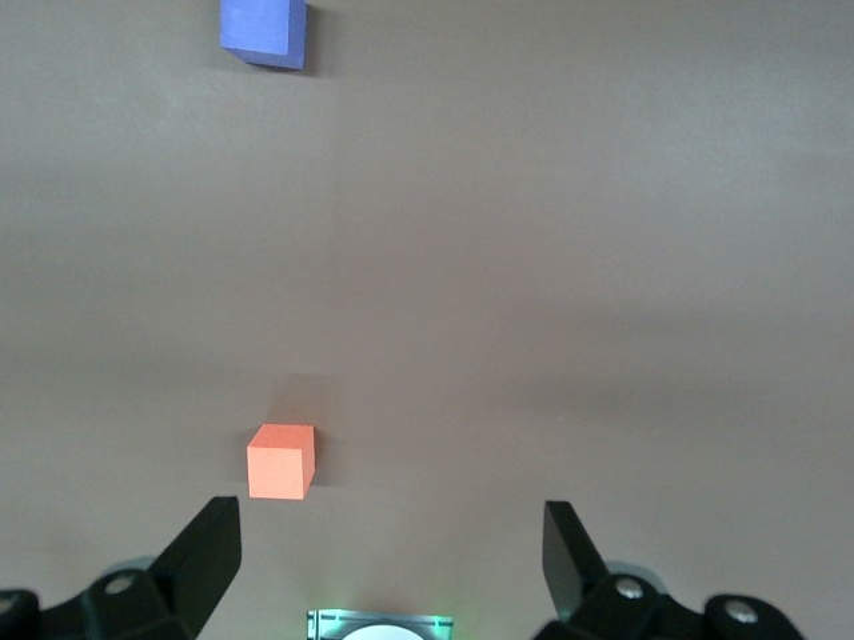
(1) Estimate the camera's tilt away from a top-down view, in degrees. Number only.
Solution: 15
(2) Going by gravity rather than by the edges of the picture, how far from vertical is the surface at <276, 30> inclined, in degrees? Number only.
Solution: 84
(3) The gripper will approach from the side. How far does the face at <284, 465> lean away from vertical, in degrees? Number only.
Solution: 87
